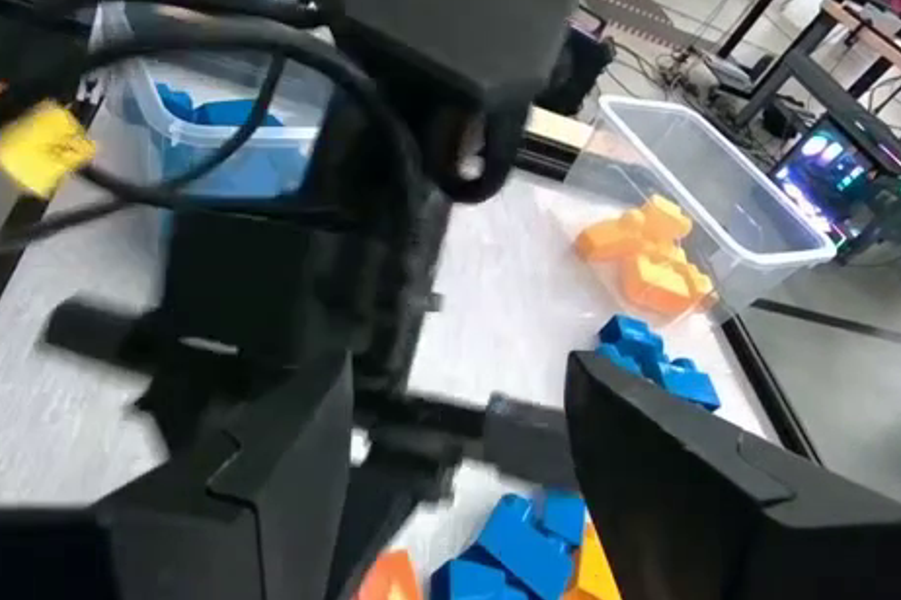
- What's the left-right and up-down distance between where the gripper is pointing and the orange block at column 389, row 595? (in inches) Positive means right and down.
= -0.8, +9.7
- State the lateral offset of the blue block at column 513, row 546 with respect to the gripper tips. (in inches) Use signs: + is right.
= +2.3
- Along the approach direction, how far must the gripper still advance to reach the blue block at column 513, row 546? (in inches)
= 9.0
- Which way, up or down in its own camera frame, should the end effector shift to point directly at the blue block at column 513, row 546?
= down
- camera to the orange block at column 389, row 595 distance pls
(in inches)
= 14.2
